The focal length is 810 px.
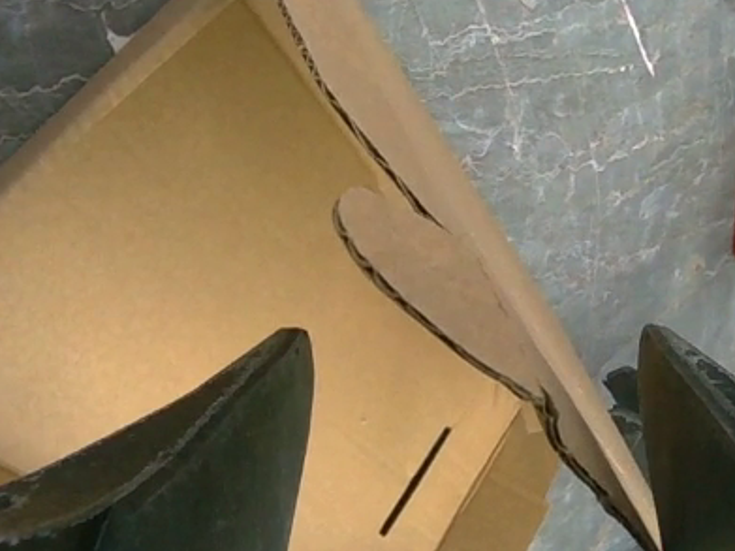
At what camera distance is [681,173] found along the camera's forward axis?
41.4 cm

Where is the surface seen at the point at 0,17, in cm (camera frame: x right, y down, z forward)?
(-8.1, -5.8, 19.1)

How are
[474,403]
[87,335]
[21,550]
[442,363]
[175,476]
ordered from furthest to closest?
[474,403], [442,363], [87,335], [175,476], [21,550]

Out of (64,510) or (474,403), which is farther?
(474,403)

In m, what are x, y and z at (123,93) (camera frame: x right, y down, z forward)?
(-0.057, -0.044, 0.202)

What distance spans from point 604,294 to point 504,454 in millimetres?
95

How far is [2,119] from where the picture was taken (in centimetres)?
19.8

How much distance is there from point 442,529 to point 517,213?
0.460 feet

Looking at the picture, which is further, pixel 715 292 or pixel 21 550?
pixel 715 292

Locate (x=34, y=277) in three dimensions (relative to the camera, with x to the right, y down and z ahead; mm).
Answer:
(-80, 0, 212)

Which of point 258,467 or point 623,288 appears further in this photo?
point 623,288

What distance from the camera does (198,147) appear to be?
0.231 meters

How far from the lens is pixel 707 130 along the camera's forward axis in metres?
0.420

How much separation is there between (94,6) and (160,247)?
0.212ft

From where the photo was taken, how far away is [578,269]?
0.371 metres

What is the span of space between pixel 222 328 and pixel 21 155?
0.258ft

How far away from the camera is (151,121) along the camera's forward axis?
0.218 metres

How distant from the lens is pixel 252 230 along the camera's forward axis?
0.250m

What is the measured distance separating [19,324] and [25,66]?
0.062 metres

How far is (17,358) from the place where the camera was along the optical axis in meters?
0.216

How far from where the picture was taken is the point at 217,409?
10.7 centimetres

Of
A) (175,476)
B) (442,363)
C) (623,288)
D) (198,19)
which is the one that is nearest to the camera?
(175,476)
